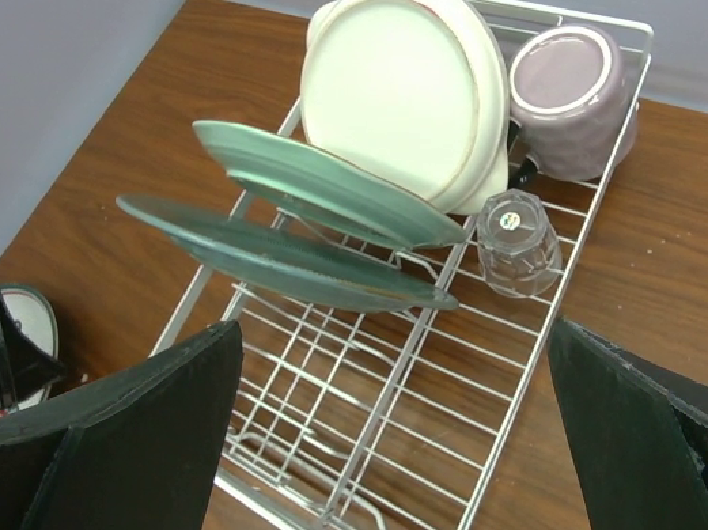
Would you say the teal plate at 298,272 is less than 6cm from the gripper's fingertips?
No.
